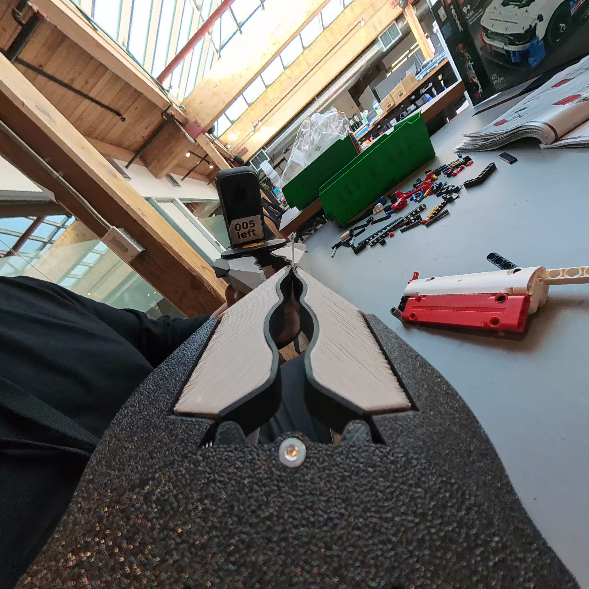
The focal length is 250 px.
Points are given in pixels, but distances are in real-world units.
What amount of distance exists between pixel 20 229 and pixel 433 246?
4.475 meters

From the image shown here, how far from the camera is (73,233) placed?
3390mm

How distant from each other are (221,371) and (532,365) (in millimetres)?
169

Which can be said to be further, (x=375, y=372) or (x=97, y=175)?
(x=97, y=175)

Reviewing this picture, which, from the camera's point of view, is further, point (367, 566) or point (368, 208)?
point (368, 208)

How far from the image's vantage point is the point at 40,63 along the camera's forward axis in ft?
8.333

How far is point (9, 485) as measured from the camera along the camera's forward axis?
0.174 metres

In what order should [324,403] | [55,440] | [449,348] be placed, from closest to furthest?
[324,403]
[449,348]
[55,440]

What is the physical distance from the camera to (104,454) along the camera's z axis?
5.4 cm

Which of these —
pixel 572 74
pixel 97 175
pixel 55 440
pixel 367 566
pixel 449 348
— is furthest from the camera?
pixel 97 175

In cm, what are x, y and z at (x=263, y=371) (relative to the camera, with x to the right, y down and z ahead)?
(-0.9, 2.3, 7.4)

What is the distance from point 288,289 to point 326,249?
491mm

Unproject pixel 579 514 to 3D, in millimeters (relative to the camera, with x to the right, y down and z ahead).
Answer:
(106, 82, 92)

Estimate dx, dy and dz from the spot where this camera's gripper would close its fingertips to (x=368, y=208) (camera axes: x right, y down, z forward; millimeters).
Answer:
(190, -207, 480)

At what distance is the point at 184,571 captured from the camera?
0.038 metres

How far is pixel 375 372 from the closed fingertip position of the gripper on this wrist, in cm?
9.0

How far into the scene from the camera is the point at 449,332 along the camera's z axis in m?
0.190

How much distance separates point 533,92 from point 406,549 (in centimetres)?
72.9

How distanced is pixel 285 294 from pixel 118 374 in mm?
278

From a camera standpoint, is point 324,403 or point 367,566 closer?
point 367,566

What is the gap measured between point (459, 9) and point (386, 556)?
94.0cm

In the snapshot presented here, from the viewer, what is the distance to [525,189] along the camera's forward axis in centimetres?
26.2

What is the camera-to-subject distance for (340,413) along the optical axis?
0.068m

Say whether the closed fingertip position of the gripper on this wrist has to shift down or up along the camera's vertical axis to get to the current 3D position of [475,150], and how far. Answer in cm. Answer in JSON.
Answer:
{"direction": "up", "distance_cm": 23.8}

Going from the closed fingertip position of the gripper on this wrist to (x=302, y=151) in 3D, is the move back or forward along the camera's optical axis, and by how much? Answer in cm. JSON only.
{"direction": "forward", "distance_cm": 73.6}

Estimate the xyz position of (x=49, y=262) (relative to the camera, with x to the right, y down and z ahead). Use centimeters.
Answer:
(-295.9, -38.3, 298.5)

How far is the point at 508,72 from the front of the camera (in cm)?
56.4
